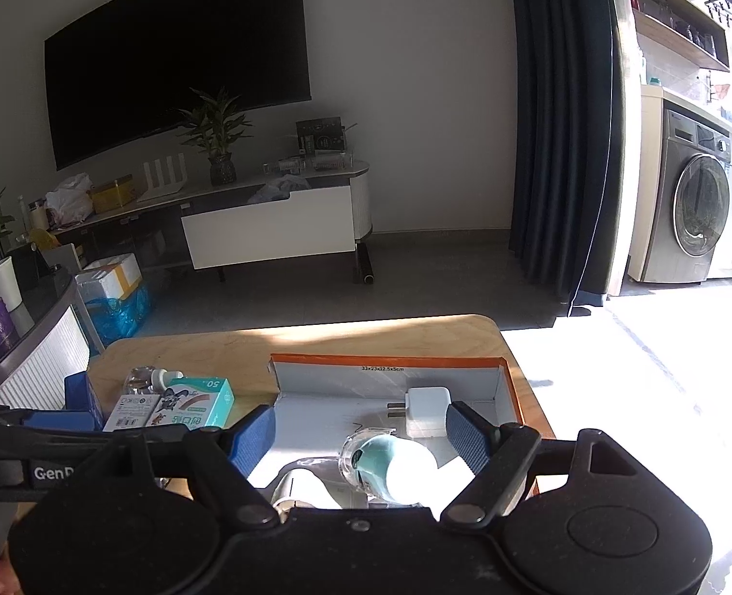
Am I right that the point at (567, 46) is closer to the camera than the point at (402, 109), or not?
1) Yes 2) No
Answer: 1
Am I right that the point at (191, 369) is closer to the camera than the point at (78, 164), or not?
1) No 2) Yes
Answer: 2
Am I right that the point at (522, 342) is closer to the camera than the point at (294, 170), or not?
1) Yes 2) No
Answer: 1
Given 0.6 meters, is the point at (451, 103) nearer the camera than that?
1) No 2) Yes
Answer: 1
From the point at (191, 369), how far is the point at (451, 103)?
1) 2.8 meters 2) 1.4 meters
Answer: 2
